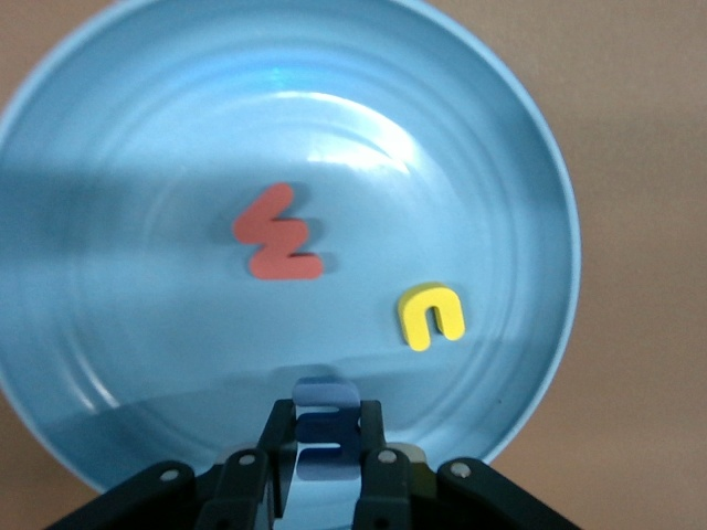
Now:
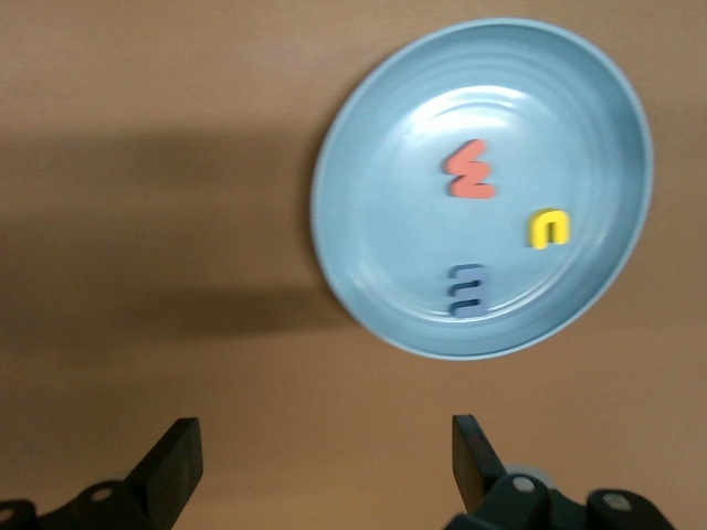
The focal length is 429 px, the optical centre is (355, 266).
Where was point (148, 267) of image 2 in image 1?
out of view
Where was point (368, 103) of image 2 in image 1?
[56, 133]
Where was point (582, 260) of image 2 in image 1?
[494, 361]
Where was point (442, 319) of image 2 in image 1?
hidden
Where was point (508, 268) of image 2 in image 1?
[377, 382]
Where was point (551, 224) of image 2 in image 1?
[433, 310]
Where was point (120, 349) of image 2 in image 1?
out of view
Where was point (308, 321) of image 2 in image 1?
[62, 487]
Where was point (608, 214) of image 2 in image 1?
[523, 288]
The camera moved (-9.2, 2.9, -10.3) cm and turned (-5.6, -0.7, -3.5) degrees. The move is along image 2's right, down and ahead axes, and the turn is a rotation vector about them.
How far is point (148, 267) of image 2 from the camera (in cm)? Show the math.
Same point in image 1: out of view, so can't triangulate
Estimated depth ≈ 26.4 cm
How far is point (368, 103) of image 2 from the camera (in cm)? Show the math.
Same point in image 1: (56, 133)
Lens distortion: small
With the camera's turn undone = (56, 133) rotated by (5.6, 0.7, 3.5) degrees = (63, 68)
Parallax in x = 63 - 368 = -305 px
Pixels from centre = 63 - 355 = -292 px
Depth = (focal length × move right - pixels from centre × move ahead) / parallax = (429 × (-9.2) - (-292) × (-10.3)) / (-305) = (-3946.8 - 3007.6) / (-305) = -6954.4 / (-305) = 22.8 cm
